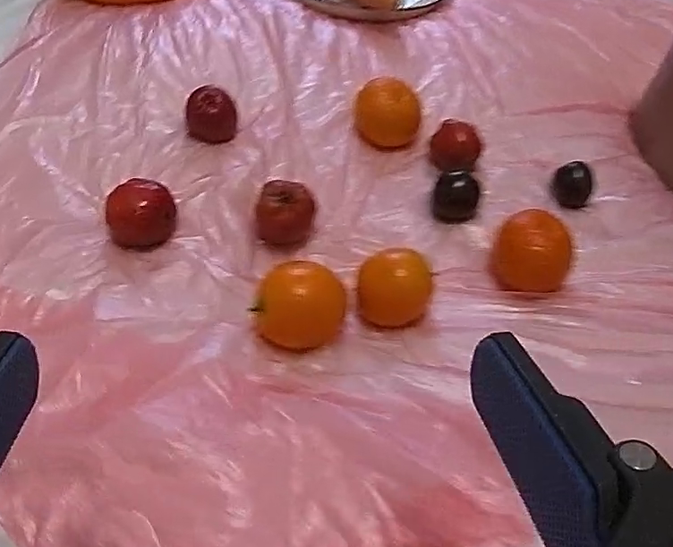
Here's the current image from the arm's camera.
1. The spot at pixel <114, 425> is less than 9 cm from camera, true? Yes or no?
No.
2. How far back from the lens is the spot at pixel <337, 455> in cm? A rough figure will do.
20
3. Between the spot at pixel <334, 303> and the spot at pixel <576, 252>, how much farther out is the latter in cm? A rough figure will do.
5
